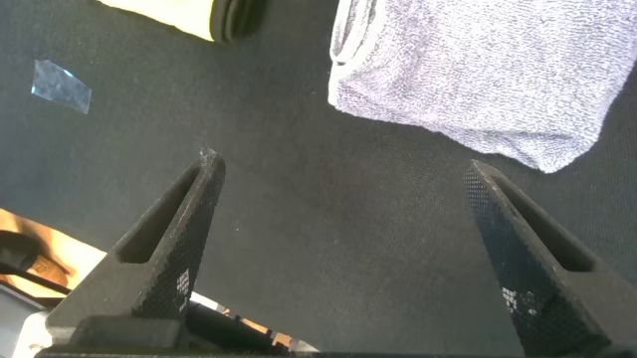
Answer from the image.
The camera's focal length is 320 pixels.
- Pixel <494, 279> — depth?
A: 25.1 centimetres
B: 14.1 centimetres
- A: 25.1 centimetres
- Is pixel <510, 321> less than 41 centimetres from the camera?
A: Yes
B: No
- A: Yes
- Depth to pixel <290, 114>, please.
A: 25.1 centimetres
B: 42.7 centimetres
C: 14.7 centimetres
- A: 25.1 centimetres
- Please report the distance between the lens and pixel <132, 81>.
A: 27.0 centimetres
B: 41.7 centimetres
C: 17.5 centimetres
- A: 27.0 centimetres
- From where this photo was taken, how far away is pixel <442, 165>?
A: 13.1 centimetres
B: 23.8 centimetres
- B: 23.8 centimetres
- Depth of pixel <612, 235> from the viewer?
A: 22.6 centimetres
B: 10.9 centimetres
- A: 22.6 centimetres
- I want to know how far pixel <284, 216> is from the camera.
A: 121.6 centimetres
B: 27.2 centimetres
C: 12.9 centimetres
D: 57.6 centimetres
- B: 27.2 centimetres
